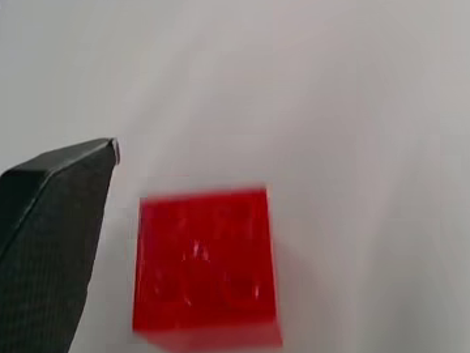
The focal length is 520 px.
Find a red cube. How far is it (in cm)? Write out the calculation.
Position in the image: (205, 266)
Edge pixels: (135, 277), (273, 266)
Size in pixels = √((273 − 135)² + (277 − 266)²) = 138 px
Real size ≈ 3.0 cm
Depth = focal length × real size / size in pixels = 520 × 3.0 / 138 = 11.3 cm
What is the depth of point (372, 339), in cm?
12.7
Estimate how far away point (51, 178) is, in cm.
7.2
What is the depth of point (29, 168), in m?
0.075
